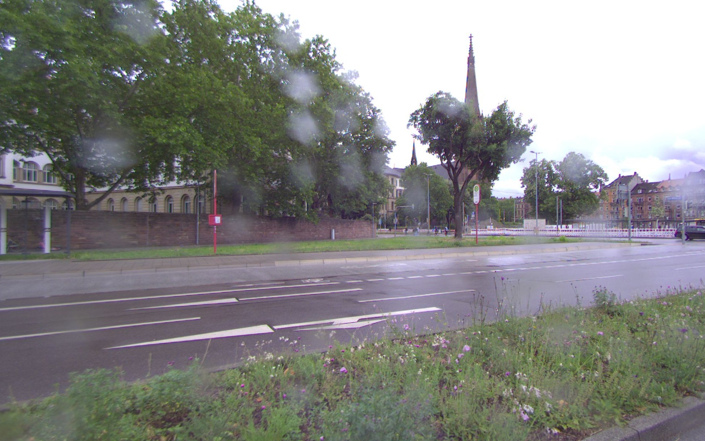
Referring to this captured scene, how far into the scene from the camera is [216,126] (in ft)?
85.5

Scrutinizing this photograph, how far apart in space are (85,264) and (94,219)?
13.1 metres

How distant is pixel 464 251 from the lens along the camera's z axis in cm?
1906

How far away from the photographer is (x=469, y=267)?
13.6 meters

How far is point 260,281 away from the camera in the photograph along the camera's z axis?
10.8m

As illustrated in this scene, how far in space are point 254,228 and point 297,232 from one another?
225 inches

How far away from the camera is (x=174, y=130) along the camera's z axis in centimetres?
2173

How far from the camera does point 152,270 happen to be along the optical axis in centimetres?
1305

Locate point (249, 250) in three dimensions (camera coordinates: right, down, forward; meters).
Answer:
(-4.59, 1.31, 17.39)

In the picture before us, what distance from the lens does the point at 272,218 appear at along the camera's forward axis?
35854 millimetres

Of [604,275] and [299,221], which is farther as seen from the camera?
[299,221]

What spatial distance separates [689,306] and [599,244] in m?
20.5

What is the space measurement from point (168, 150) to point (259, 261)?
13.8 metres

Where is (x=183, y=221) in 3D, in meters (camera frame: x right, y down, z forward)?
(-12.39, 0.10, 28.66)

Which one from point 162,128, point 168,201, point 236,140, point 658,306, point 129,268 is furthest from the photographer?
point 168,201

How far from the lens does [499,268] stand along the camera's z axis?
1301 centimetres

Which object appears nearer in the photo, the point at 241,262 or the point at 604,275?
the point at 604,275

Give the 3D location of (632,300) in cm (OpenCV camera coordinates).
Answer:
(416, 115, 562)

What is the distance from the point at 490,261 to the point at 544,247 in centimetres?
759

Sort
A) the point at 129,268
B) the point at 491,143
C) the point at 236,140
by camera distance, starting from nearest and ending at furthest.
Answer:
1. the point at 129,268
2. the point at 491,143
3. the point at 236,140

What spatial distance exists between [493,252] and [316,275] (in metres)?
11.5

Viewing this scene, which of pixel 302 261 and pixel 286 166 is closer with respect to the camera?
pixel 302 261

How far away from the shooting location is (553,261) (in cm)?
1528
